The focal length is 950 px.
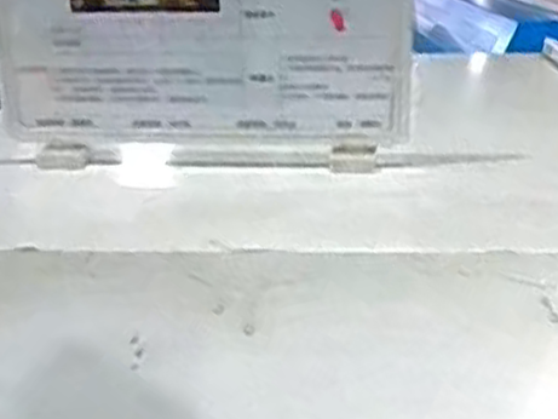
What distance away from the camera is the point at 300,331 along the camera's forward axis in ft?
1.73

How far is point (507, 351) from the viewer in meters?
0.51

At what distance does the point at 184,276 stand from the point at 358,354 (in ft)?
0.35

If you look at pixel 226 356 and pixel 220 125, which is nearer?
pixel 226 356

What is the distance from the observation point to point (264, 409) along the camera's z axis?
524mm

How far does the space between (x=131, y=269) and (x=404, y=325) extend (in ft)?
0.51

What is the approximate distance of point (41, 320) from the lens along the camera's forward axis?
0.53m

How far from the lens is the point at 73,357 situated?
1.750 feet

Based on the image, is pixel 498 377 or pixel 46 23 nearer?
pixel 498 377

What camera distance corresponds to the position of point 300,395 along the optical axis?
0.52 metres

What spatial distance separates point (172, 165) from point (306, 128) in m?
0.10

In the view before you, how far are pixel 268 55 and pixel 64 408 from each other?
0.28 meters

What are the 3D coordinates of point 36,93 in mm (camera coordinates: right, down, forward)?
(-180, -86, 722)

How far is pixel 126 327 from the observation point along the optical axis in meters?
0.53

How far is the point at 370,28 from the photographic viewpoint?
65.6cm

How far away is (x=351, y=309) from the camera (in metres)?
0.53

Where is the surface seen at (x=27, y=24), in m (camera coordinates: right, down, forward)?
(-0.176, -0.129, 0.679)

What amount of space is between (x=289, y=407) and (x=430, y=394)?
78 millimetres

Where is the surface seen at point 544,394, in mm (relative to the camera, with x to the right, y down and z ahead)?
(145, 101, 509)

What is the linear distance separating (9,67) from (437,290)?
370 mm

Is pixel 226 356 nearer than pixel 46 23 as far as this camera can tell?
Yes
